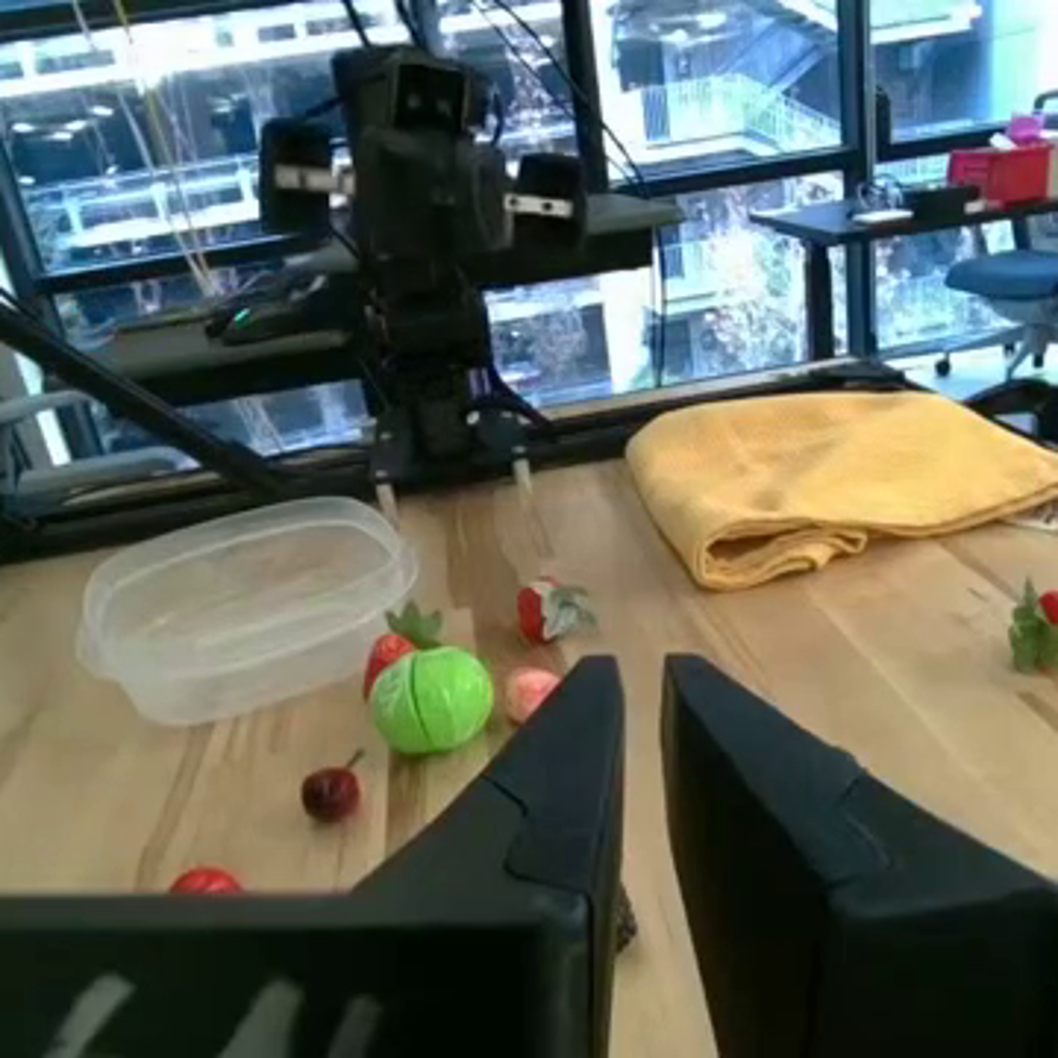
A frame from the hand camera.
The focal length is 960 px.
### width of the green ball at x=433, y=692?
0.051 m

